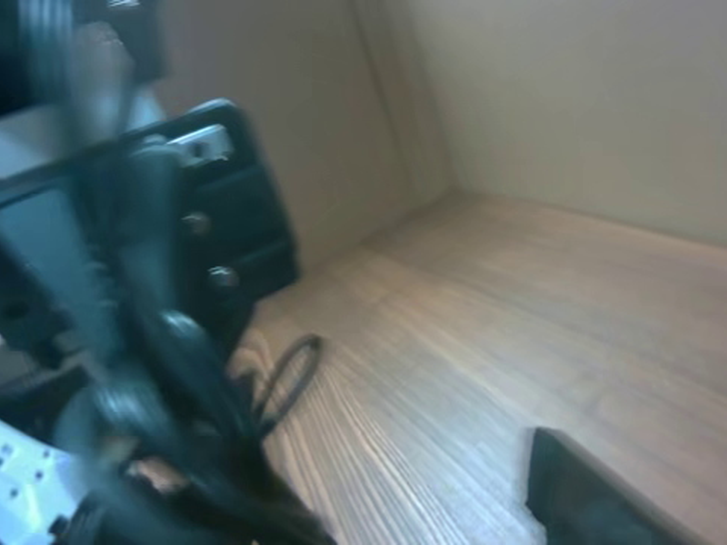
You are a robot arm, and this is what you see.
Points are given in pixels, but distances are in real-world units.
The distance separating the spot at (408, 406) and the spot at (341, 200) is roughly 21.2 inches.
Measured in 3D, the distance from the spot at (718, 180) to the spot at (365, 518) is 23.0 inches.
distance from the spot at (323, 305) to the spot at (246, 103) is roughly 15.3 inches
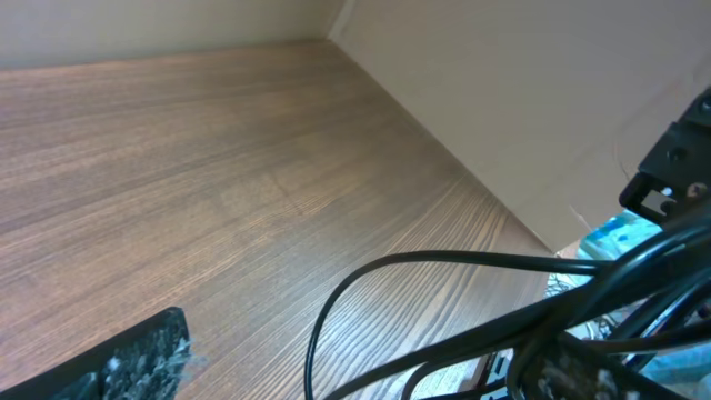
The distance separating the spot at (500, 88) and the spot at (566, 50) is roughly 5.4 inches.
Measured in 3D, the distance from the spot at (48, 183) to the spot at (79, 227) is 2.6 inches.
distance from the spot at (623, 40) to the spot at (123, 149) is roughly 32.4 inches
